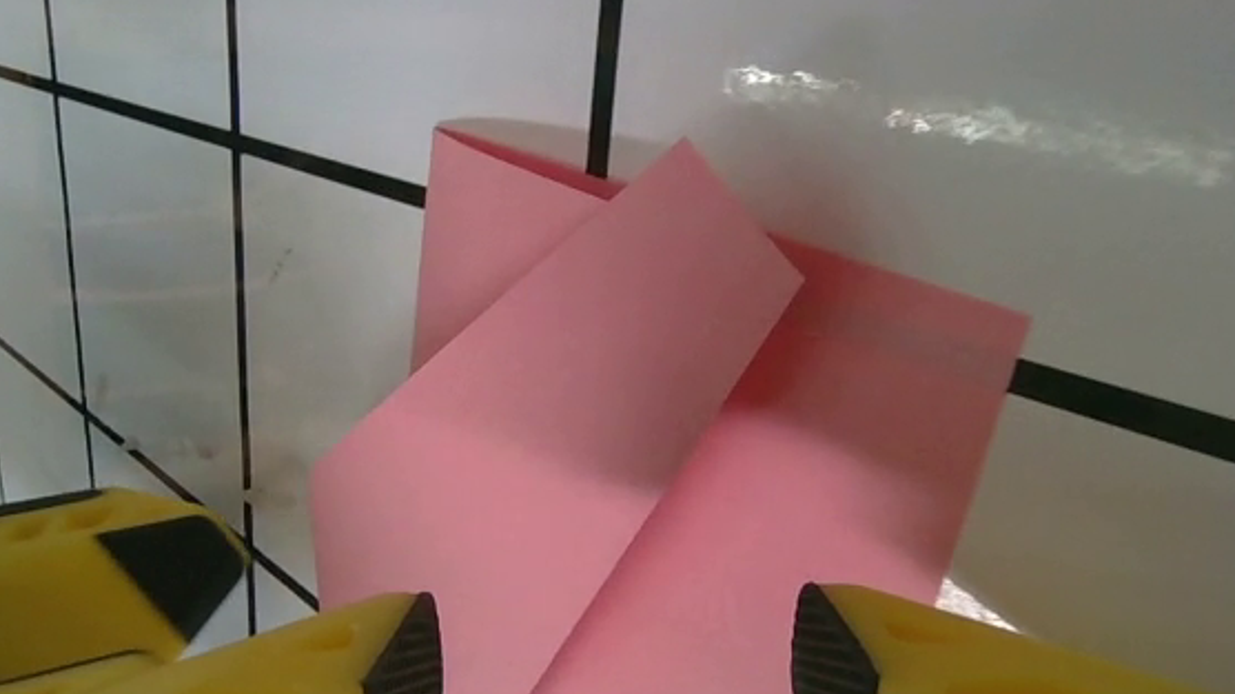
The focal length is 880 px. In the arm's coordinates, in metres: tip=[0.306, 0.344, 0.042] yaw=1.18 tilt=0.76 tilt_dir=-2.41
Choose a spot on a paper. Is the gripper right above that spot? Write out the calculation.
Paper: pixel (497, 484)
Spot straight below the gripper: (764, 541)
Gap right in the picture: about -0.036 m
Gap up in the picture: about 0.005 m
Picture right, in the arm's axes = (cos(yaw), sin(yaw)) = (cos(1.18), sin(1.18)) = (0.381, 0.925)
Picture up, in the arm's axes = (-sin(yaw), cos(yaw)) = (-0.925, 0.381)
Move = gap right * picture right + gap up * picture up = -0.036 * (0.381, 0.925) + 0.005 * (-0.925, 0.381) = (-0.018, -0.031) m
Target = tip + move = (0.306, 0.344) + (-0.018, -0.031) = (0.288, 0.313) m
Distance to move = sqrt((-0.018)^2 + (-0.031)^2) = 0.036 m
Lined up (within 0.02 m)? 0.036 >= 0.02, so no
